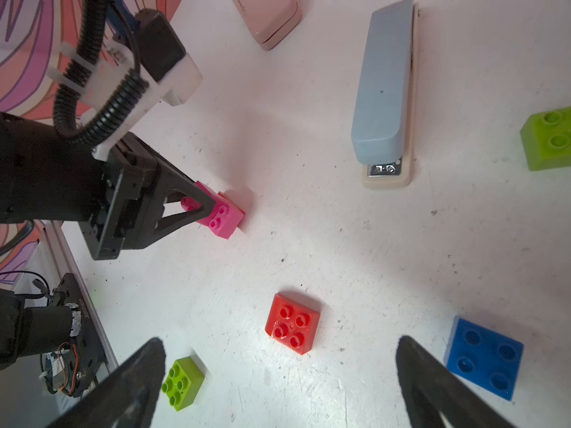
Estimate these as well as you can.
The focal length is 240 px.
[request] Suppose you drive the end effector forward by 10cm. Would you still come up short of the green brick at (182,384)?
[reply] No
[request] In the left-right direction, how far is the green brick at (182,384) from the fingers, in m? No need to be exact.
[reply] 0.10 to the left
